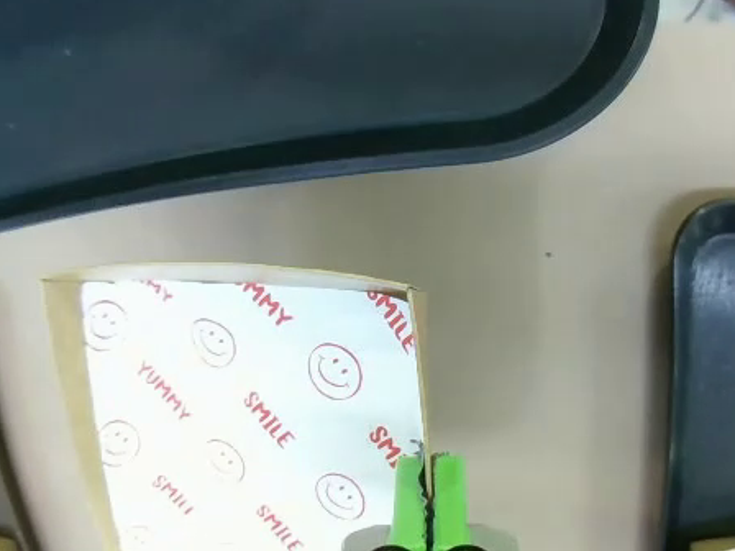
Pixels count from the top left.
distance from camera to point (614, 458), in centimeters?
31.6 cm.
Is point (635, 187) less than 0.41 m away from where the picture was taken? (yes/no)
Yes.
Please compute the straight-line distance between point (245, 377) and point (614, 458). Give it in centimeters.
24.7 cm.
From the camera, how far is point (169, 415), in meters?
0.173 m.
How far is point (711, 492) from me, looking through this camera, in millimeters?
299 mm.
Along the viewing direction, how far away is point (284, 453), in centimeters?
16.5 cm.
